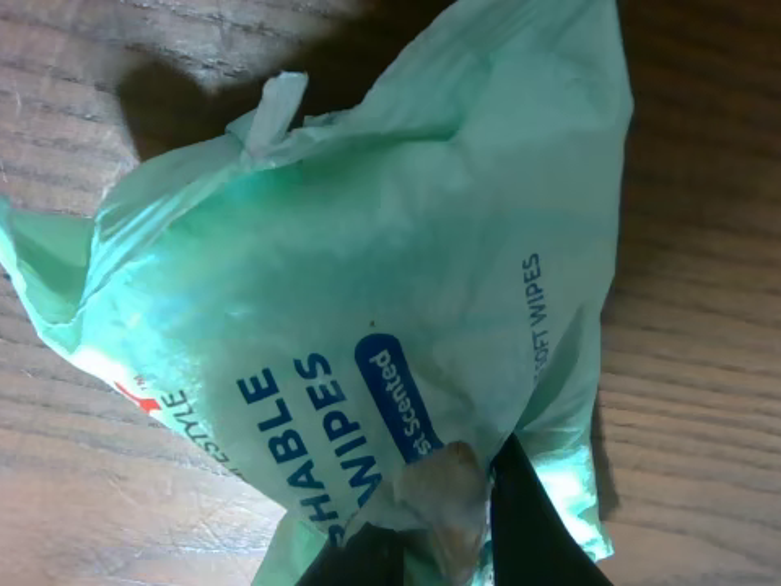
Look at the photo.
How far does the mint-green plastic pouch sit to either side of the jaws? Measured left/right from the fingertips, the mint-green plastic pouch sits 1.2 cm left.
